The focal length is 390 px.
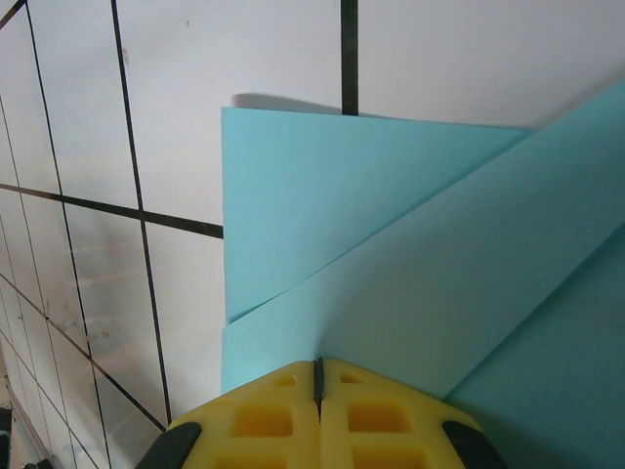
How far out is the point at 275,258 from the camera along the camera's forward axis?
9.8 cm

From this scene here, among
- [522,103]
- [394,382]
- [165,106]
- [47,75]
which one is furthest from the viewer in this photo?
[47,75]

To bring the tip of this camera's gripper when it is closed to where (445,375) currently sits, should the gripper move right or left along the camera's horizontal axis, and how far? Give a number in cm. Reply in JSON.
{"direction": "right", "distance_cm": 2.3}

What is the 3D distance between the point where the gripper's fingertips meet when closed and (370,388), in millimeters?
22

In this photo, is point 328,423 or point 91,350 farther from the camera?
point 91,350

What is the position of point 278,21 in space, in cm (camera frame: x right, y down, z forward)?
(-0.7, -4.7, 8.3)

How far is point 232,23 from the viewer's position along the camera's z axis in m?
0.093

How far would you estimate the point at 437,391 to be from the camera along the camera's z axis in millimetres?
74

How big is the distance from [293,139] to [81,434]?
1.063 ft

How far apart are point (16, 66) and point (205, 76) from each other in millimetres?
196

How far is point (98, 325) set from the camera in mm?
213

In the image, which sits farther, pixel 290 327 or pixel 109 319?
pixel 109 319

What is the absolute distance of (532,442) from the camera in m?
0.064

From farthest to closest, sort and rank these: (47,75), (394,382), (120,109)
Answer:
(47,75) > (120,109) > (394,382)

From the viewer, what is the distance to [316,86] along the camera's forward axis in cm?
7.9

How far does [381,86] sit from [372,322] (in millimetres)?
47

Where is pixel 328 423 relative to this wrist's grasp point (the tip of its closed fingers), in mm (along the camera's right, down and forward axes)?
(1, -4, -30)

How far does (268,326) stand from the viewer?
4.16 inches

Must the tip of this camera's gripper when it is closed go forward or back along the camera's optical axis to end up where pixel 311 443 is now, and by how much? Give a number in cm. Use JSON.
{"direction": "back", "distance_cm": 3.5}

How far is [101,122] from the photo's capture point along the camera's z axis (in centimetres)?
15.7

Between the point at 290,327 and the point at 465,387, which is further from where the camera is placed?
the point at 290,327

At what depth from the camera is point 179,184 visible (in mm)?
124

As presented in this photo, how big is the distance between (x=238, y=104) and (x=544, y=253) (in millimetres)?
76

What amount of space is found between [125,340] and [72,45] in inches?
5.28

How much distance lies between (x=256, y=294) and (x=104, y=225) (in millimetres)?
109

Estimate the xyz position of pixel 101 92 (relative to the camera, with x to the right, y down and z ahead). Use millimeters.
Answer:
(-83, -58, 151)

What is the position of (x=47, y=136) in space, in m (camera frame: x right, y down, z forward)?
(-0.146, -0.056, 0.210)
